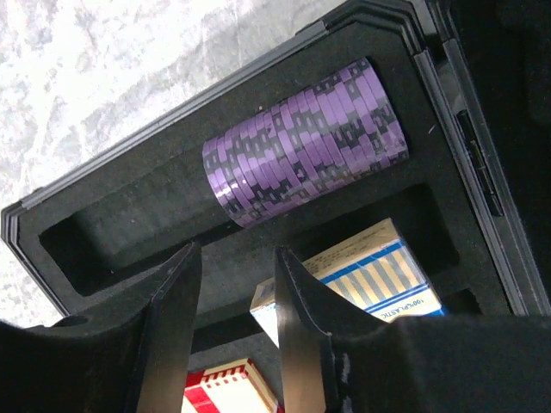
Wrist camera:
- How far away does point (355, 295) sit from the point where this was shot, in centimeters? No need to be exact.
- 14 cm
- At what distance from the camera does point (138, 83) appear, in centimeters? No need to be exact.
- 19 cm
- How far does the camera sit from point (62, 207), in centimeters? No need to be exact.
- 17 cm
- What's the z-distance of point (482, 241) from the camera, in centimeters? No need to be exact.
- 15 cm
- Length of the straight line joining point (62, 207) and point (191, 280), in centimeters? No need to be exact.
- 9 cm
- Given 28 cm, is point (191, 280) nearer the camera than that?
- yes
